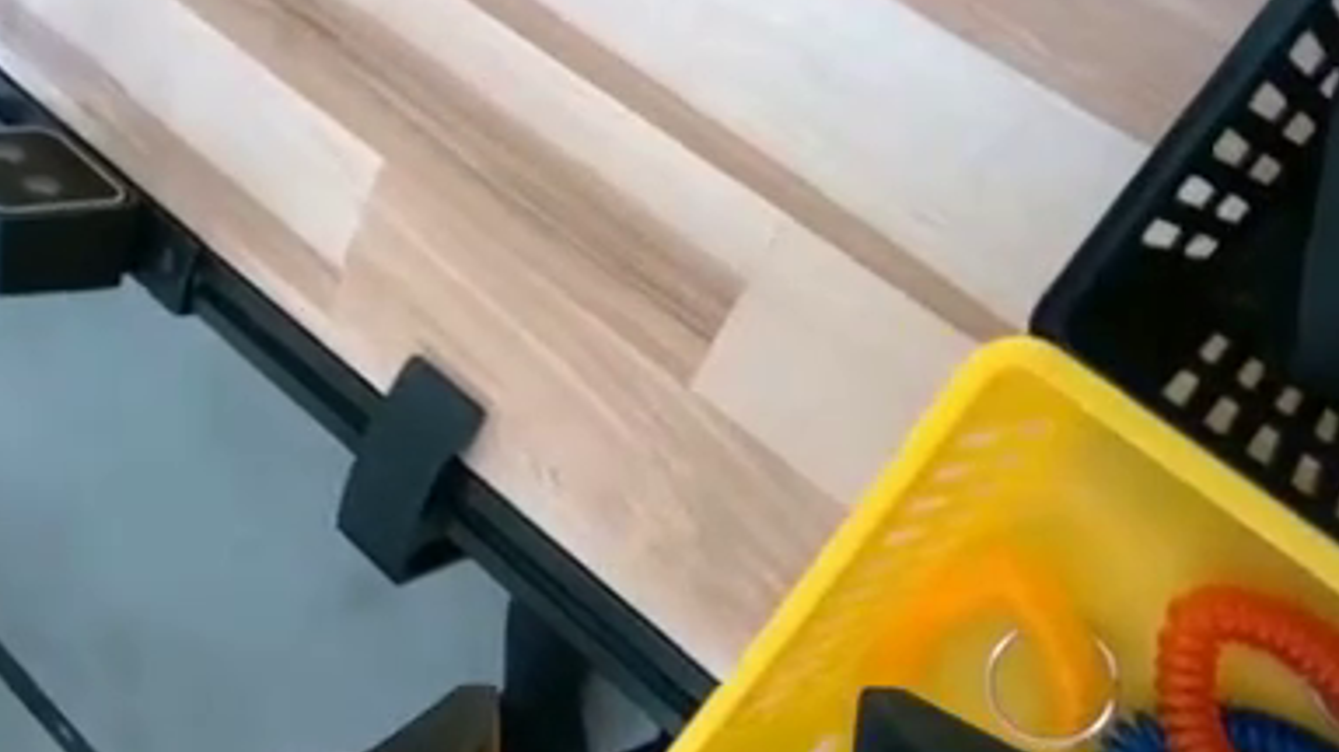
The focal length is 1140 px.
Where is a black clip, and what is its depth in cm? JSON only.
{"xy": [403, 480], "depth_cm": 29.9}
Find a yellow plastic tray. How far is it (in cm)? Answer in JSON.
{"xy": [1040, 466], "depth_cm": 21.3}
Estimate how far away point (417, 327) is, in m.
0.29
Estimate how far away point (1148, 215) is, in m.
0.15
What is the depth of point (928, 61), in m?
0.21
